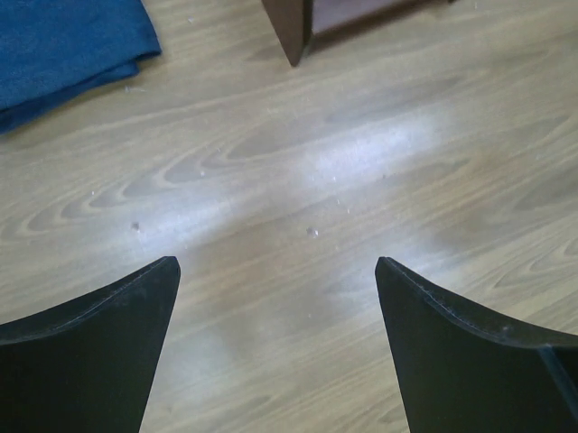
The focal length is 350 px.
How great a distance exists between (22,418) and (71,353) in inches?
0.56

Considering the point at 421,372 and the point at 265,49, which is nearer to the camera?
the point at 421,372

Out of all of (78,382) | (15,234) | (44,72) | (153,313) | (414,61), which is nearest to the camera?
(78,382)

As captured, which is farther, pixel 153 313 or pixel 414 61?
pixel 414 61

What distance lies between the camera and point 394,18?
0.340 meters

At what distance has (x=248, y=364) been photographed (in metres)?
0.313

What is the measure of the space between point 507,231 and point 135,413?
0.373 meters

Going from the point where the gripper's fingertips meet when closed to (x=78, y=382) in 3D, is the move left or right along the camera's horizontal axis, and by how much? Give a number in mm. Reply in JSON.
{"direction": "left", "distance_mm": 43}

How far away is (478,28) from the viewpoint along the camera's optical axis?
35.8cm

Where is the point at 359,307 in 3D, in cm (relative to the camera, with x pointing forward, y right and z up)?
(33.2, 6.4, -8.1)

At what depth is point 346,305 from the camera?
12.97 inches

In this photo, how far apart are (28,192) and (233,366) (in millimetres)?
223

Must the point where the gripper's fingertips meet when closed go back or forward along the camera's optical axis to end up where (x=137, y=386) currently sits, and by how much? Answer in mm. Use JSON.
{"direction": "back", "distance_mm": 38}

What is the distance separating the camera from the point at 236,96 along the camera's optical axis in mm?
313

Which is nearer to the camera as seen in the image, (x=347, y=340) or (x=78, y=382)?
(x=78, y=382)

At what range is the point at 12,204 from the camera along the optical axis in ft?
0.917

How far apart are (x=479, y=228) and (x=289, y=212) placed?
0.195 m

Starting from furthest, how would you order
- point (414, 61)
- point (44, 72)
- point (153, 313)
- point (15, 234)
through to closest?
point (414, 61) > point (15, 234) > point (44, 72) > point (153, 313)

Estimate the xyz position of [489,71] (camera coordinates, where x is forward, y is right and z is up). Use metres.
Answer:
(0.359, 0.203, 0.153)

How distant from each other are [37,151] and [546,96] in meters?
0.491

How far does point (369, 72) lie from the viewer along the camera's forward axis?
1.102 feet

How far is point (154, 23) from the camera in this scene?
0.300m

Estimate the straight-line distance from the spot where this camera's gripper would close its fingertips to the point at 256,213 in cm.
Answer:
17.0

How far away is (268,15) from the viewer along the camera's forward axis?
31.7cm

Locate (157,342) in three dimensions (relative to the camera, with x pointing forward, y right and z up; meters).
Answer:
(0.128, -0.049, -0.044)

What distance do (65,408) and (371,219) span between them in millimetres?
290

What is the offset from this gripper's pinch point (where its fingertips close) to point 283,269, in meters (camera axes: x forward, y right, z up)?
(0.170, -0.001, -0.025)
